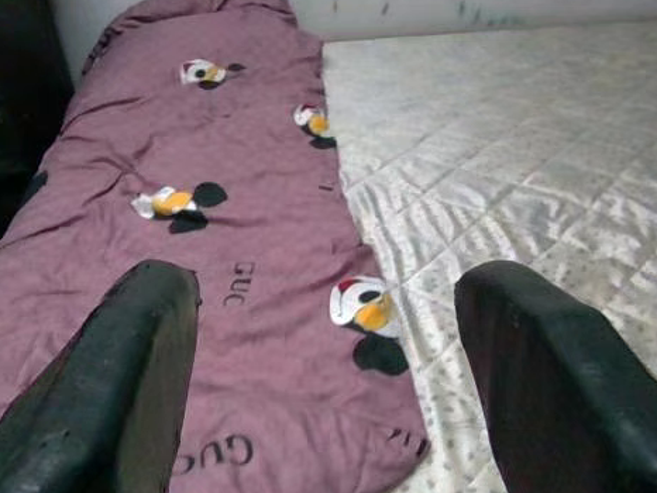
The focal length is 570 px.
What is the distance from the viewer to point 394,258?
2.319 ft

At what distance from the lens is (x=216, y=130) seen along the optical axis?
934 millimetres

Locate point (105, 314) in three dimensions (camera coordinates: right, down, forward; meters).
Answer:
(-0.029, 0.009, 0.073)

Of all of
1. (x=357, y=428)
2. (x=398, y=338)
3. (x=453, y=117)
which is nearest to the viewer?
(x=357, y=428)

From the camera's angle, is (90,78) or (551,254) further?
(90,78)

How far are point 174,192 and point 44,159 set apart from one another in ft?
0.94

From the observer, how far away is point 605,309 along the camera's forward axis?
2.063ft

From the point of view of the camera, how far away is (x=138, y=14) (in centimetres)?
124.0

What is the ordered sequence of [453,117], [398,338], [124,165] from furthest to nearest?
[453,117]
[124,165]
[398,338]

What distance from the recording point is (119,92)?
41.21 inches

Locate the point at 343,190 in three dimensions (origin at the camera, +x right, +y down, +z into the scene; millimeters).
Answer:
(20, -80, 833)

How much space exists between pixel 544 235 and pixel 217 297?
0.41 meters

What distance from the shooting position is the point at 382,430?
0.48 meters

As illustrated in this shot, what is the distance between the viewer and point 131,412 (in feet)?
0.20

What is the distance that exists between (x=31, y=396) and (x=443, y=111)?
3.387 feet

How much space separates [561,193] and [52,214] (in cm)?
70.4

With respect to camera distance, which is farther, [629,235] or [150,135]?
[150,135]

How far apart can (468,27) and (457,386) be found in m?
1.11

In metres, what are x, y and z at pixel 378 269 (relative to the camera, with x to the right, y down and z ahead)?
(0.057, 0.027, 0.677)

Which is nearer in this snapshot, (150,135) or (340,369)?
(340,369)

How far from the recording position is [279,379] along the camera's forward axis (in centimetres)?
52.4

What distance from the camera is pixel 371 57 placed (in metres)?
1.28

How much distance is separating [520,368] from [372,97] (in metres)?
1.06
